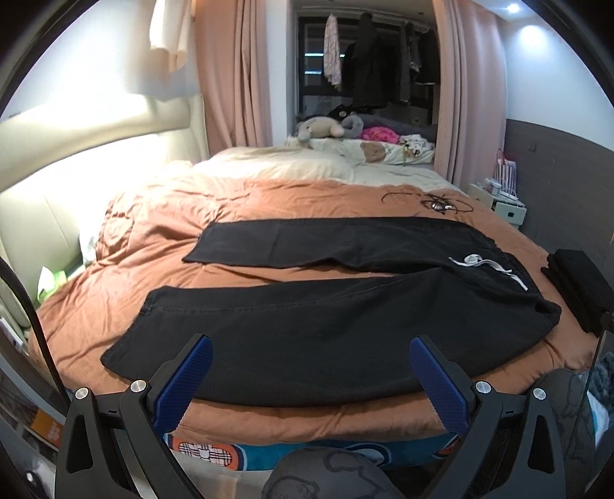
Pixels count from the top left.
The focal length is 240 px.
How far from the camera would you say the white drawstring located at (472,260) is? Reply in plain English.
That's 0.492m.
i need the depth for pixel (350,192)
Reply in plain English.
The camera is 0.951m from pixel (350,192).
Give the depth of the brown bedspread located at (161,215) relative to the camera. Reply in plain English.
Around 0.607m.
Checking: how far is pixel (416,204) from my camera right now? Reply in plain English.
Somewhere near 0.832m.
